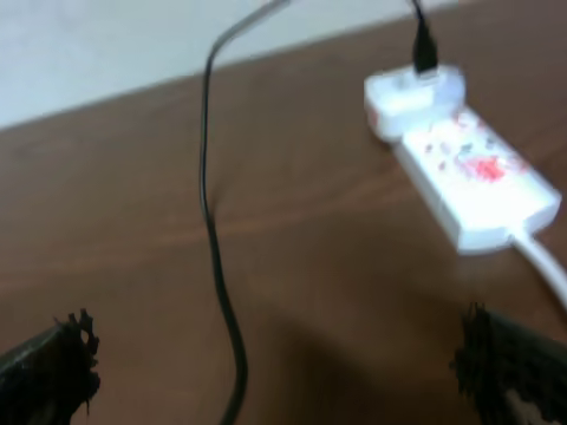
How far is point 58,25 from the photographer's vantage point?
1.616 feet

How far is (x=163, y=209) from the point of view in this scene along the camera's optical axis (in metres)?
0.341

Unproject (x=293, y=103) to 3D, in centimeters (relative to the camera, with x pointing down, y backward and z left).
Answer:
(-12.2, -43.0, -1.1)

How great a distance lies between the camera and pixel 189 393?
0.707 ft

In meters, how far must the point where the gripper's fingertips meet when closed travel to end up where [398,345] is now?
0.141

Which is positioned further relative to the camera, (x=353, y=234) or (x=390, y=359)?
(x=353, y=234)

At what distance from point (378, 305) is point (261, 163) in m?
0.181

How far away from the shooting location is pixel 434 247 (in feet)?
0.835

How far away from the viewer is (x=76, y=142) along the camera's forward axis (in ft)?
1.572

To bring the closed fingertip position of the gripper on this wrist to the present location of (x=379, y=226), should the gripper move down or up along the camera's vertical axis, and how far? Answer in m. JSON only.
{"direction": "up", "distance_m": 0.025}

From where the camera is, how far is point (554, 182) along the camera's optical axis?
0.899 ft

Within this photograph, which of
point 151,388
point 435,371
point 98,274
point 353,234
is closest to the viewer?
point 435,371

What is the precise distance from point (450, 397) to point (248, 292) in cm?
13.0

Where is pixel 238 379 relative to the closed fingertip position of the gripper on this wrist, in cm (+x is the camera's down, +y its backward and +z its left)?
(6.0, -12.2, 2.1)

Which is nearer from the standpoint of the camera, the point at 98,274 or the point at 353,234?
the point at 353,234

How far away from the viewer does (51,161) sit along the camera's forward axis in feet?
1.499

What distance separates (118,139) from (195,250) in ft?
0.786

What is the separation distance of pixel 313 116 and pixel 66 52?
37.4 cm

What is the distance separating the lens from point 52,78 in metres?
0.537

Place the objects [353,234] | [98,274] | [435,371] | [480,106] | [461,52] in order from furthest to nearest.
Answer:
[461,52] → [480,106] → [98,274] → [353,234] → [435,371]

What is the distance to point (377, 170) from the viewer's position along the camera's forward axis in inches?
12.58

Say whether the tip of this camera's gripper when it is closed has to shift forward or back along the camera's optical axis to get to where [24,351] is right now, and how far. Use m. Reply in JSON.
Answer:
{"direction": "back", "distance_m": 0.021}

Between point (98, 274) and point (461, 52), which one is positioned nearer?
point (98, 274)

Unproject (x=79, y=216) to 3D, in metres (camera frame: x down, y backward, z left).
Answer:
(0.004, -0.361, 0.197)

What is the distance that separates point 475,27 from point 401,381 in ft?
1.462

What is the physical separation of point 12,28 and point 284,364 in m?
0.558

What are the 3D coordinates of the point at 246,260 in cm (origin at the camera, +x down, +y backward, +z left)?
(3.5, -27.8, 2.7)
